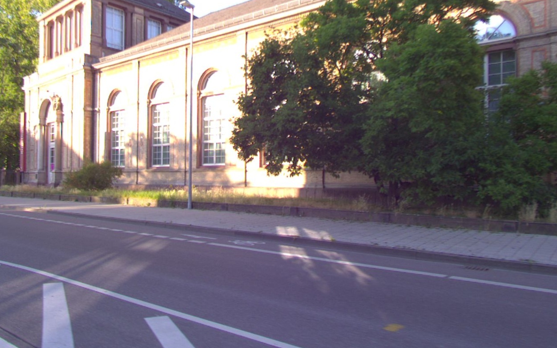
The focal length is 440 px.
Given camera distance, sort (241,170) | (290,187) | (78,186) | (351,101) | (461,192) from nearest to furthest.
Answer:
(461,192) → (351,101) → (290,187) → (241,170) → (78,186)

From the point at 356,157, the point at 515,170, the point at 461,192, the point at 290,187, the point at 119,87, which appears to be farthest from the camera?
the point at 119,87

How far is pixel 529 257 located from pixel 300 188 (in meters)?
14.1

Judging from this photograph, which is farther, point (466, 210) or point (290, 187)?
point (290, 187)

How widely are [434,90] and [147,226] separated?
9.61 m

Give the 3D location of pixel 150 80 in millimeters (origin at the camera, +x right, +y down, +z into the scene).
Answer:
(-8753, -6195, 29603)

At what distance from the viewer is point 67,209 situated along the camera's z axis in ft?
65.6

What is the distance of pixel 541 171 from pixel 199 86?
19.7m

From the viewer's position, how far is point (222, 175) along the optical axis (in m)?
25.7

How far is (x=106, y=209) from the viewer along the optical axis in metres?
19.7

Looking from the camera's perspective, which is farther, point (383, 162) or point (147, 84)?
point (147, 84)

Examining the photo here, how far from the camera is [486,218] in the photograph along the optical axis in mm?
12445

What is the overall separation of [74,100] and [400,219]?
96.9ft

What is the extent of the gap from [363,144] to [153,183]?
18.5m

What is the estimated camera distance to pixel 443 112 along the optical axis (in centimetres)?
1384

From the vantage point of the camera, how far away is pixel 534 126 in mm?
12457

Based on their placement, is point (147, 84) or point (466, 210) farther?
point (147, 84)

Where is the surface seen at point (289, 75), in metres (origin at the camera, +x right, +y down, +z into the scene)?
(0.32, -3.05, 14.10)

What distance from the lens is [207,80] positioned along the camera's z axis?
89.0ft

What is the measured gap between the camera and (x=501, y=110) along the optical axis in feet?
45.0

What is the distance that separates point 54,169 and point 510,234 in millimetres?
34005

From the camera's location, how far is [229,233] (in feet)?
41.0

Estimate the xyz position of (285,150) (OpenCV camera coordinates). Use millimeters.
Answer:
(214, -809, 15262)
